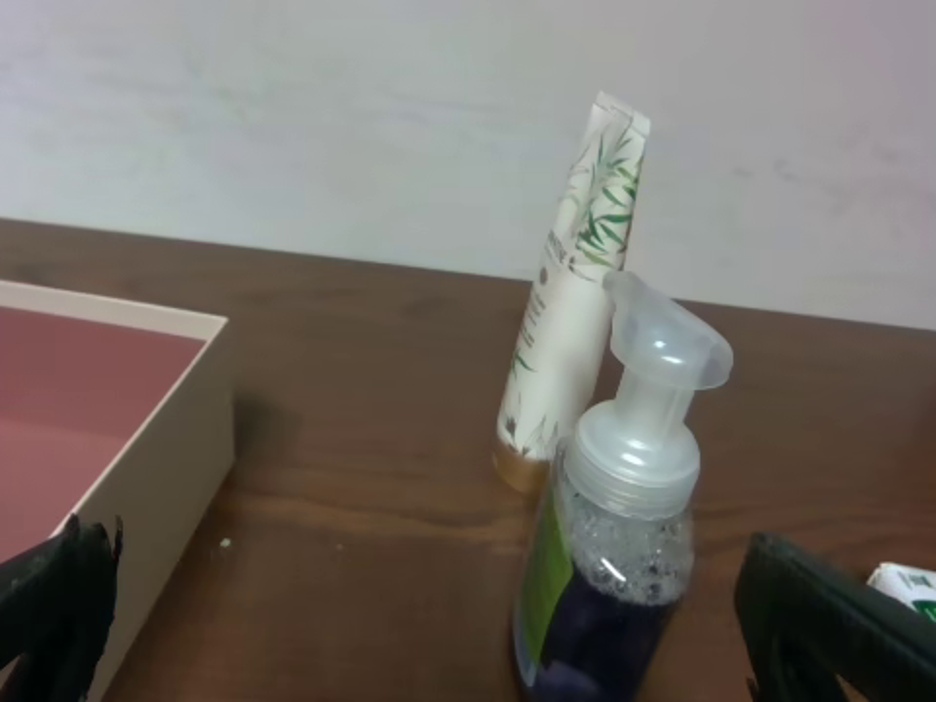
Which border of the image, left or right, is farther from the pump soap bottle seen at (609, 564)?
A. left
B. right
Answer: A
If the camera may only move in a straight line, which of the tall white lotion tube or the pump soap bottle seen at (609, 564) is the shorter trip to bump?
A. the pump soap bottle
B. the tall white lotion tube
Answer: A
